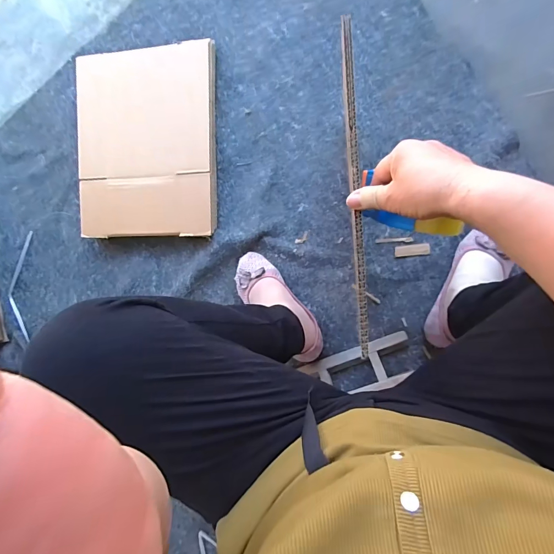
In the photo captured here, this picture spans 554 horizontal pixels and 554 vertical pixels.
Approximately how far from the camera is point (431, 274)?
65.0cm

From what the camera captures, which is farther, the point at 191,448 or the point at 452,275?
the point at 452,275

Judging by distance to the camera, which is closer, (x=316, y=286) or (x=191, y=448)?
(x=191, y=448)

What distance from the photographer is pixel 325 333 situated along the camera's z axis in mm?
701

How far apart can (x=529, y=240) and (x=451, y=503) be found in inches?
7.16

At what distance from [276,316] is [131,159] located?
18.10 inches

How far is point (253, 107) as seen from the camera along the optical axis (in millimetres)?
697

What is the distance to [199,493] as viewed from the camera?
360 millimetres

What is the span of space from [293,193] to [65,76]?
1.972 feet

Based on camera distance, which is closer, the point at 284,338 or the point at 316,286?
the point at 284,338

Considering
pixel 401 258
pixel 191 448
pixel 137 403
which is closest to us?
pixel 137 403

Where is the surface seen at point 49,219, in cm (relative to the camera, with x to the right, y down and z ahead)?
(-53.5, -13.7, 81.2)

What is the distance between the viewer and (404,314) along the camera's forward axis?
0.66 m

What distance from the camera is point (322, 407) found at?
387 mm

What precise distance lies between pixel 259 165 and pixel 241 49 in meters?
0.25

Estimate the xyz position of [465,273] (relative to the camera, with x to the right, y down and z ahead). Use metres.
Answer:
(0.320, -0.007, 0.574)

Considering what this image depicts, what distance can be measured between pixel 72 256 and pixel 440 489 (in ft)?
2.80

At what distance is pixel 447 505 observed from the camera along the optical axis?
19.3cm

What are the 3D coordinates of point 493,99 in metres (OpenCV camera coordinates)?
(0.402, -0.329, 0.621)

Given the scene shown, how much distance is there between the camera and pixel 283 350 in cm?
56.9

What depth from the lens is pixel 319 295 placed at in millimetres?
693

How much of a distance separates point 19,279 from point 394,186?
0.86m

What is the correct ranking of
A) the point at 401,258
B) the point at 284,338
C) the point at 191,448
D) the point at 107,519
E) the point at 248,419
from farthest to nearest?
the point at 401,258 > the point at 284,338 > the point at 248,419 > the point at 191,448 > the point at 107,519
